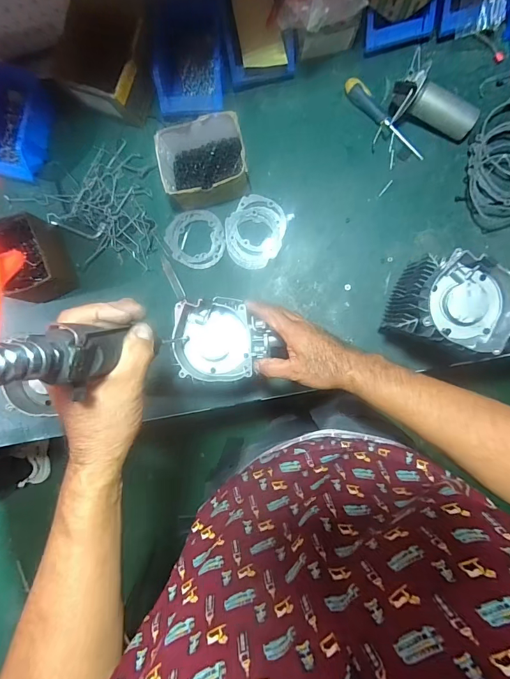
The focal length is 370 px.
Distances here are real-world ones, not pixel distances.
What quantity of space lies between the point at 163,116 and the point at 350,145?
35.6 cm

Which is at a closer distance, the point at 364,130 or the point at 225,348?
the point at 225,348

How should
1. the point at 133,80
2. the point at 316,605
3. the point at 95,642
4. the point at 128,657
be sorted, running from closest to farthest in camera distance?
the point at 316,605 → the point at 128,657 → the point at 95,642 → the point at 133,80

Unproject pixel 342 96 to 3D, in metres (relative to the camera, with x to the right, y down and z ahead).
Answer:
(0.160, -0.445, 0.676)

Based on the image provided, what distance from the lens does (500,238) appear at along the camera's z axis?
65.5 centimetres

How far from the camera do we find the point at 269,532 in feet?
0.976

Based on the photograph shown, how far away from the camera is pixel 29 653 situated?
27.3 cm

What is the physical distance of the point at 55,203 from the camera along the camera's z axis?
734mm

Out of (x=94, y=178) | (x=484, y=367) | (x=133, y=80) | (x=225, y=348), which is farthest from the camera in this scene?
(x=484, y=367)

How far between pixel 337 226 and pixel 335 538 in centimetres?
55.7

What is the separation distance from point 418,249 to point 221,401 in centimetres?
46.5

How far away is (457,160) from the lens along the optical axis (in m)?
0.664

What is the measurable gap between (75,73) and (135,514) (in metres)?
1.458

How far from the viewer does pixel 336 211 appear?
68.1cm

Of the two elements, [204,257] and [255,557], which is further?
[204,257]

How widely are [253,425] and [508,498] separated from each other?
1.020 m

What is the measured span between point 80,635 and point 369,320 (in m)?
0.592

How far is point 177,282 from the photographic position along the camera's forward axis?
2.368 ft

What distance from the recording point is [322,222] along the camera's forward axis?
68.6 cm

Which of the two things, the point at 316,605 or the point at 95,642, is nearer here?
the point at 316,605

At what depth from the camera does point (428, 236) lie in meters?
0.672

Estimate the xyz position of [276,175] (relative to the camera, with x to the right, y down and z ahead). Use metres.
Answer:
(0.040, -0.310, 0.697)

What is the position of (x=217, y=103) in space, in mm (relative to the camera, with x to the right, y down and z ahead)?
(-66, -422, 659)
